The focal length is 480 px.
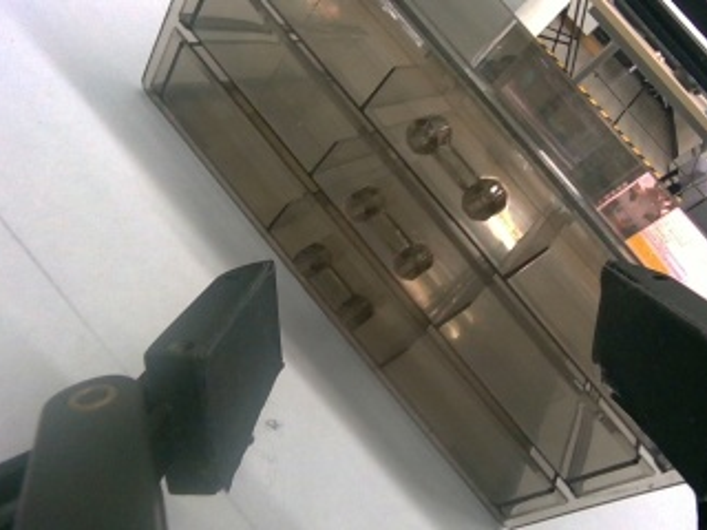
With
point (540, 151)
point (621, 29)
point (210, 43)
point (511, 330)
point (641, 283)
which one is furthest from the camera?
point (621, 29)

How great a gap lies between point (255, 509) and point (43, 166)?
0.423ft

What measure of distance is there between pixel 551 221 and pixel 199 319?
103 millimetres

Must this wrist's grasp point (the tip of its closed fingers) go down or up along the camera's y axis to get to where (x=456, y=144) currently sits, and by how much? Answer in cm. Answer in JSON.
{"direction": "up", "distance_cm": 4.3}

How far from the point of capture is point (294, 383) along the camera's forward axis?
0.570 ft

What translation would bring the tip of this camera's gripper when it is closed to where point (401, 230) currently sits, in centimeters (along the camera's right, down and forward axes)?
(-0.2, -1.8, 5.4)

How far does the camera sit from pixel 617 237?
131 mm

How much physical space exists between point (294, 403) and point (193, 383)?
105 millimetres

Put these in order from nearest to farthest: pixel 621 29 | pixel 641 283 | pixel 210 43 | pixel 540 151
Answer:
pixel 641 283, pixel 540 151, pixel 210 43, pixel 621 29

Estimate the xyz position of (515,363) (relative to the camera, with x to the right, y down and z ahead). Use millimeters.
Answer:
(56, 34, 161)

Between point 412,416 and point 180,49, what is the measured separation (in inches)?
6.68

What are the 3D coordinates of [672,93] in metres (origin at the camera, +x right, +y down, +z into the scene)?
(0.788, -0.423, 1.114)

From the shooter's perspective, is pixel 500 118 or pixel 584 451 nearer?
pixel 500 118

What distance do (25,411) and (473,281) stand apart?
130 millimetres

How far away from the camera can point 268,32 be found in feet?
0.55

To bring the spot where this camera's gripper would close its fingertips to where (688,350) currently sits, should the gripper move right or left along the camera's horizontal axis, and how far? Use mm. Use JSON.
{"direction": "right", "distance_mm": 34}

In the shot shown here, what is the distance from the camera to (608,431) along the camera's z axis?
0.497 feet

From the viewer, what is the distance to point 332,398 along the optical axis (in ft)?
0.59

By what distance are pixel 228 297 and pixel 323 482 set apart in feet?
0.33

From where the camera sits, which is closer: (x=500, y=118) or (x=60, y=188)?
(x=500, y=118)

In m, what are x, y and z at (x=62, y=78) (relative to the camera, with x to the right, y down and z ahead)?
(-0.109, -0.070, 0.189)

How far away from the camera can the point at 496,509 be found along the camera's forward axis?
18.8cm

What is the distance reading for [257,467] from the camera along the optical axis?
0.495 ft

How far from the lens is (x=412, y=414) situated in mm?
192

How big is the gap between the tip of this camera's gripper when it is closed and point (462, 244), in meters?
0.05

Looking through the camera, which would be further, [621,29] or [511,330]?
[621,29]

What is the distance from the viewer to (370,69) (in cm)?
15.1
